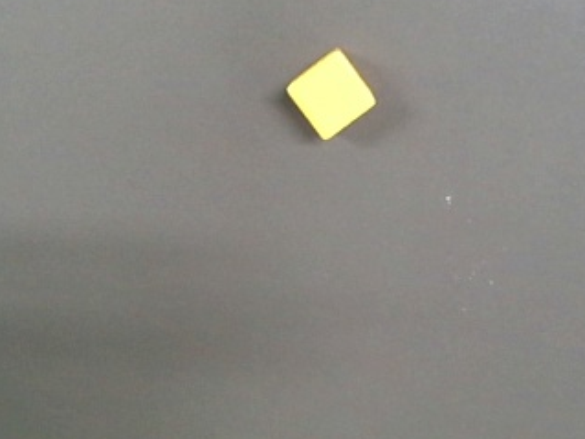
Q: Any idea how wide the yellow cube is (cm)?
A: 5.0 cm.
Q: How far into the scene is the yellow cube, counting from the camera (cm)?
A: 53.8 cm.
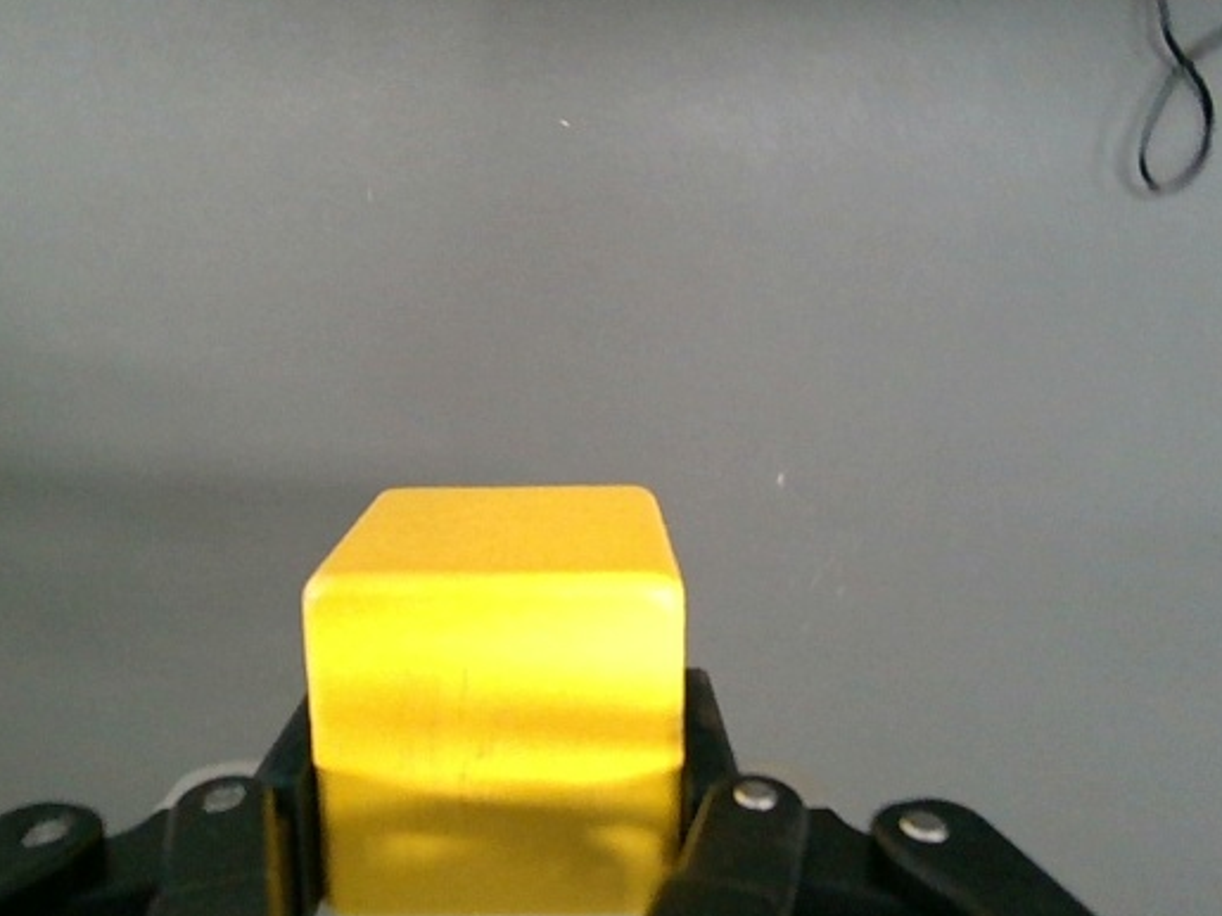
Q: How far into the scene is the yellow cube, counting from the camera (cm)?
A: 12.2 cm.
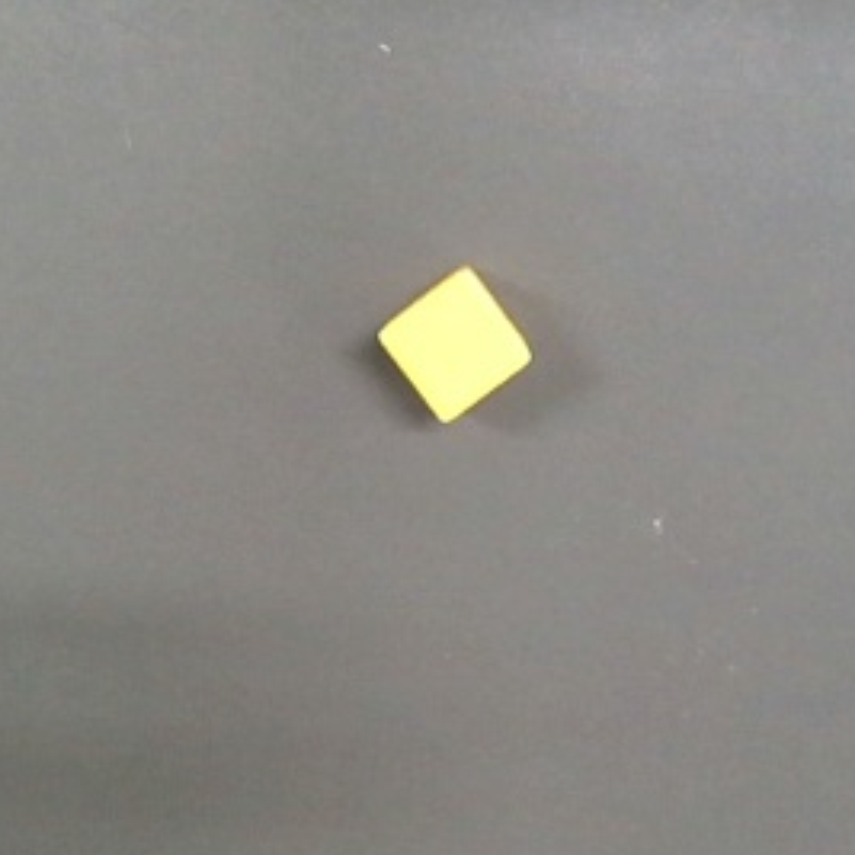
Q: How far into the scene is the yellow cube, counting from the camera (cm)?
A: 54.7 cm.
